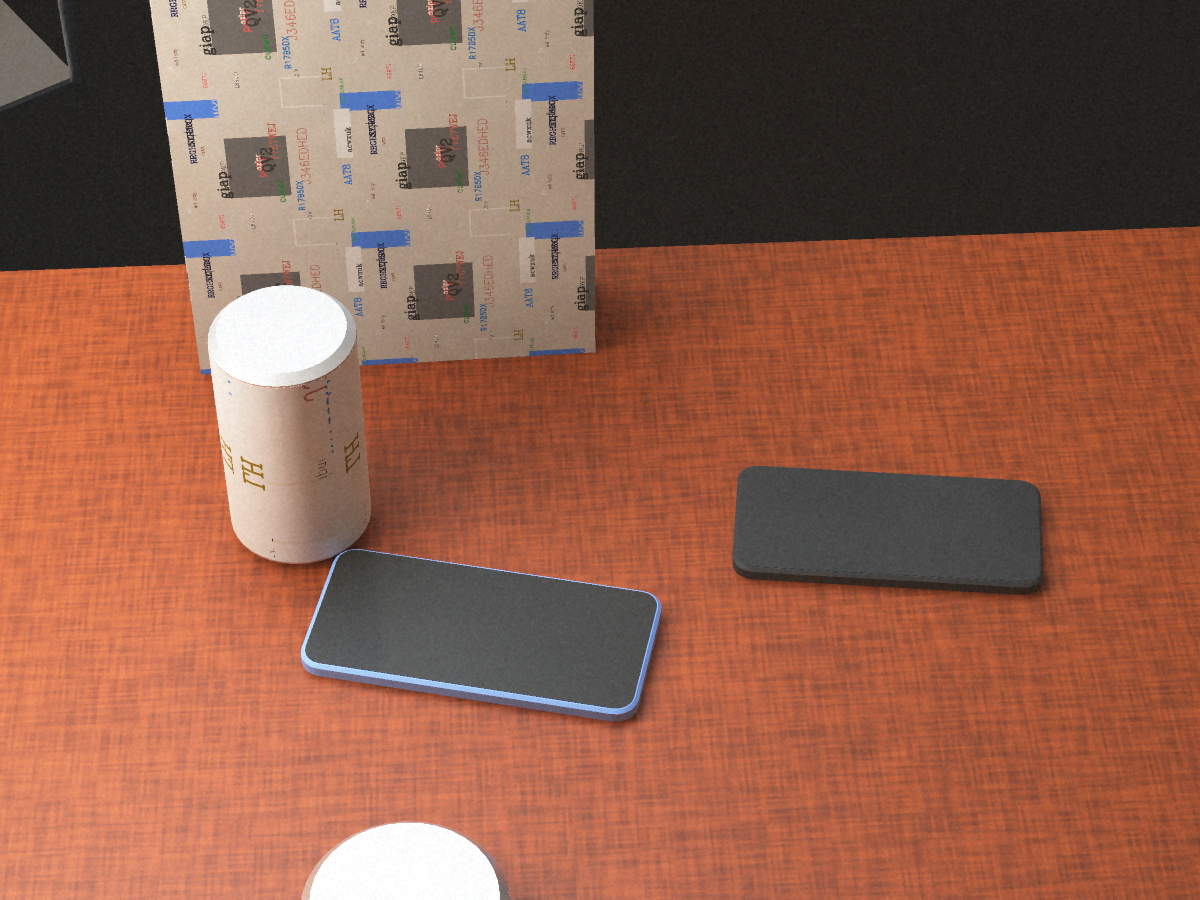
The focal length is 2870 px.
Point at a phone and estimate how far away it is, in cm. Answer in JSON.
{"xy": [483, 634], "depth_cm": 129.7}
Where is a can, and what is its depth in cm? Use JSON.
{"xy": [291, 423], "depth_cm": 127.0}
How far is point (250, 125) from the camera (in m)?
1.322
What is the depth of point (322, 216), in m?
1.364
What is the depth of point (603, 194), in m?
2.625
